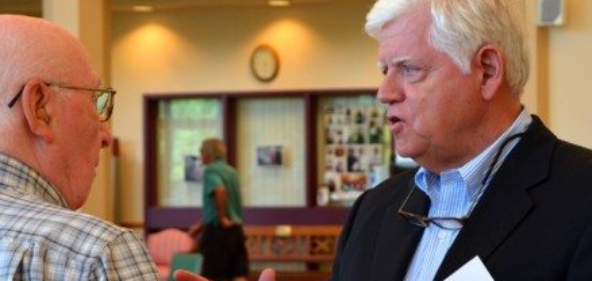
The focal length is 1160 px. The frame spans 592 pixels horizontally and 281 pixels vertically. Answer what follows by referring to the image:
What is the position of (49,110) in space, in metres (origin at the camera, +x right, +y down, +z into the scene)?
(-0.38, -0.05, 1.75)

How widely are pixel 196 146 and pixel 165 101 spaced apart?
66 cm

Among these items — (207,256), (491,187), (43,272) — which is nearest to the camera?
(43,272)

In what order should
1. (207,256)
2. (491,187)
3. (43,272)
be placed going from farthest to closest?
(207,256) → (491,187) → (43,272)

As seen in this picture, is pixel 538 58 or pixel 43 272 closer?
pixel 43 272

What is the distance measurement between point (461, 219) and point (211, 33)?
11300 millimetres

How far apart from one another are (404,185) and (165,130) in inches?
453

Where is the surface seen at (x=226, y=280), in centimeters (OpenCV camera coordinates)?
(-66, 133, 1099)

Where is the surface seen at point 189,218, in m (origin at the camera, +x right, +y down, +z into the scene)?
(-1.23, 0.90, 13.44)

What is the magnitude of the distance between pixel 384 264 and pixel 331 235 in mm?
10347

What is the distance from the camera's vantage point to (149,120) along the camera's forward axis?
1379 centimetres

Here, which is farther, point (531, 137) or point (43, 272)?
point (531, 137)

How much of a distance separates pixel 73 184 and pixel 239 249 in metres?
9.30

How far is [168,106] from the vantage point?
13895 millimetres

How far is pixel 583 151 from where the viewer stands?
223cm

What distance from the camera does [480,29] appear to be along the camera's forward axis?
7.42 ft

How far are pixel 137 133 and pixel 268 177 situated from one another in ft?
5.53

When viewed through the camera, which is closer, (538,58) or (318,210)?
(538,58)

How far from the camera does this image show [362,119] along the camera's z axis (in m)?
13.2

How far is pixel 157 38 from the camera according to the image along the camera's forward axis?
44.6 ft

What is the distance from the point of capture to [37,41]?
1.75m

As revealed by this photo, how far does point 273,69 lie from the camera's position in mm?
13104

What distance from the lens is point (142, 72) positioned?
13643 millimetres
